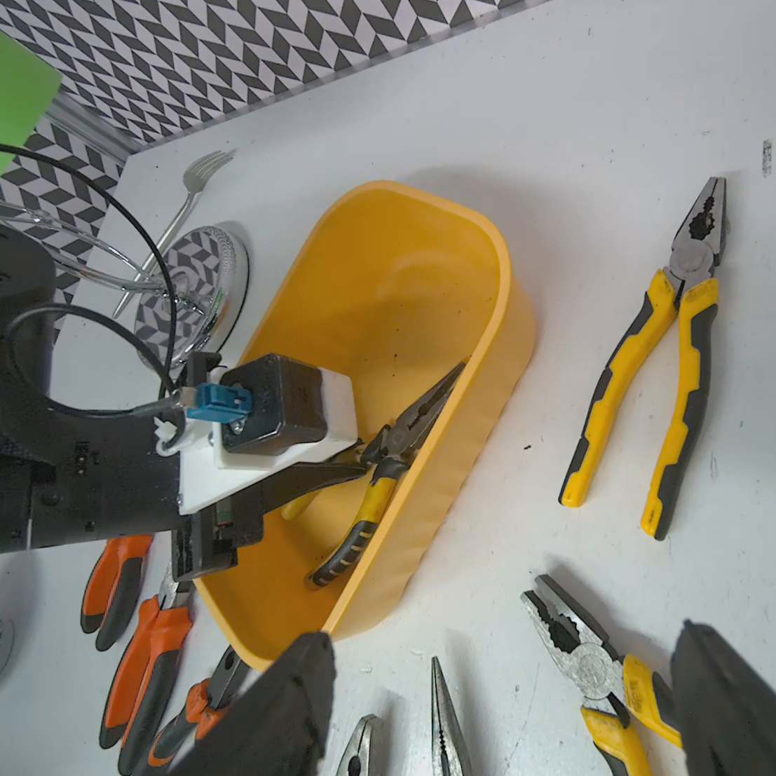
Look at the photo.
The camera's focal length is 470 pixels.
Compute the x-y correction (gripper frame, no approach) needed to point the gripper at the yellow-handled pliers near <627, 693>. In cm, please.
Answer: 6.8 cm to the right / 12.2 cm down.
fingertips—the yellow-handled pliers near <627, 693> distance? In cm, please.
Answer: 15.4 cm.
